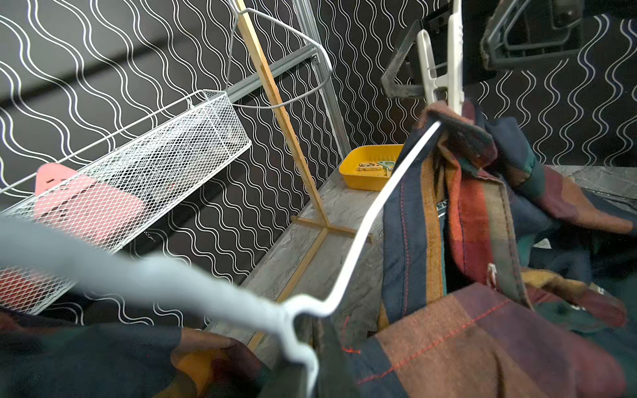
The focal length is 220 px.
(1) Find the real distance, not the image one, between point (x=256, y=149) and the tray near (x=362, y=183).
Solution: about 332 millimetres
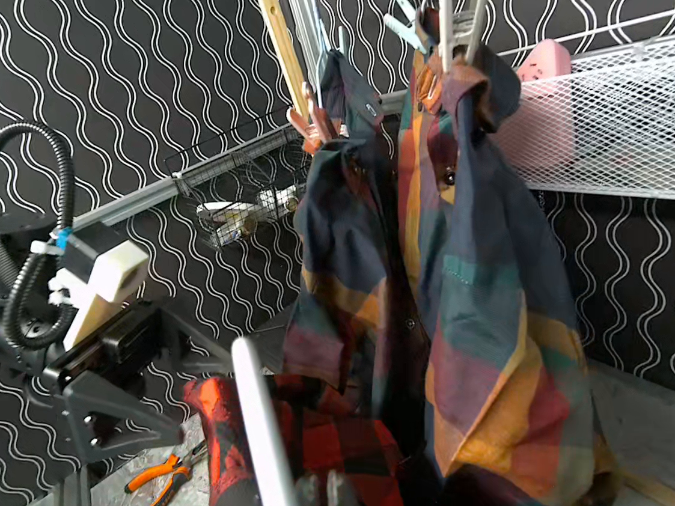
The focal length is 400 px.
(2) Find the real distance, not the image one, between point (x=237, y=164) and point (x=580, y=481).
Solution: about 688 millimetres
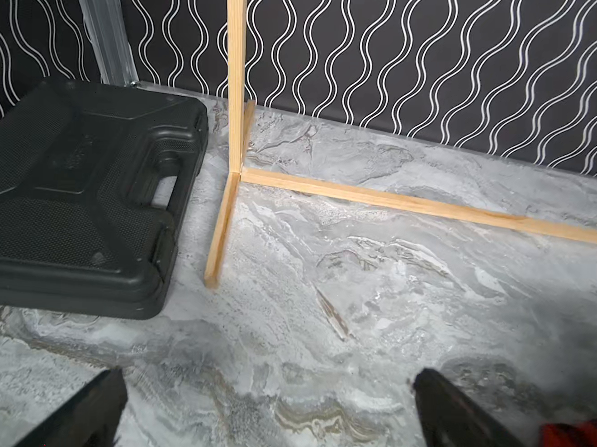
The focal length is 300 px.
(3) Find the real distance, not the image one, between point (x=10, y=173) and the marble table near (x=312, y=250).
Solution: about 273 millimetres
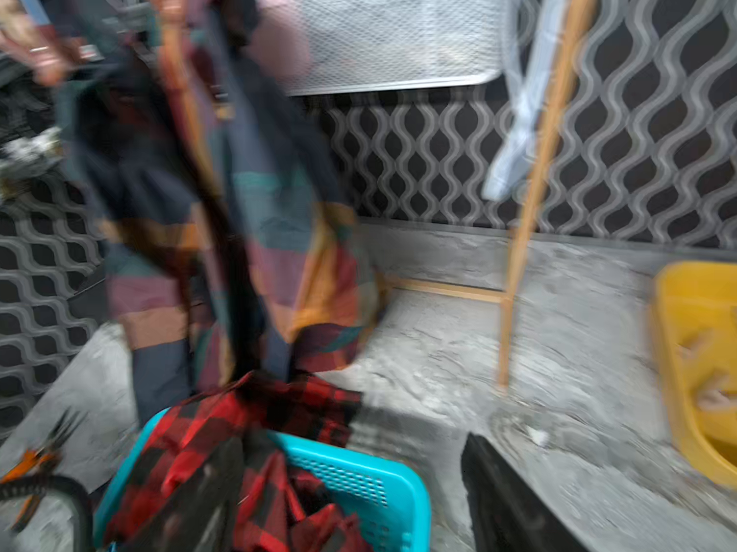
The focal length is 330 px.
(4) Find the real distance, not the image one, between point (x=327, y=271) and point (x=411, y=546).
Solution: about 248 millimetres
